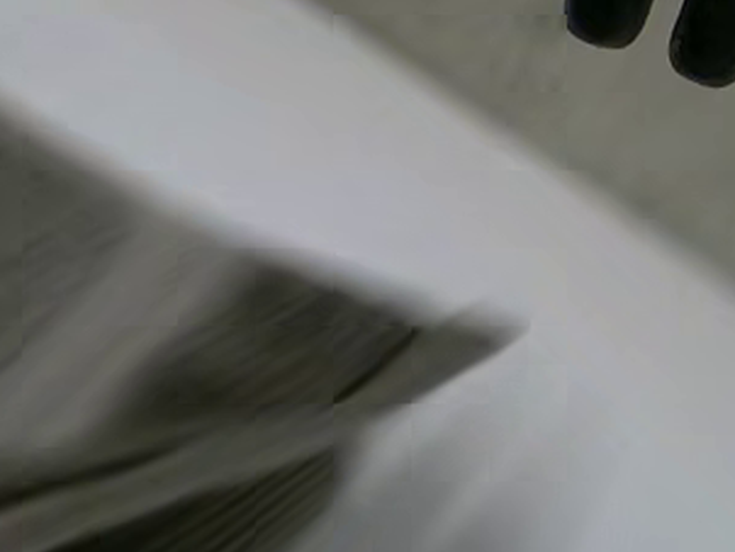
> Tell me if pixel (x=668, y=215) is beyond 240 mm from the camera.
yep
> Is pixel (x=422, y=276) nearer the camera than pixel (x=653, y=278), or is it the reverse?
pixel (x=422, y=276)
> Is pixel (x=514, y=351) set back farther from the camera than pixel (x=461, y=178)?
nope
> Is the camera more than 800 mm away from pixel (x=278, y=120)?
nope
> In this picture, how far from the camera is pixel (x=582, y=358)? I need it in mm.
418
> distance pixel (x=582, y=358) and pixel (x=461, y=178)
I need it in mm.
127
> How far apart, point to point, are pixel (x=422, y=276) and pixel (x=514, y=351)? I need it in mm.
52
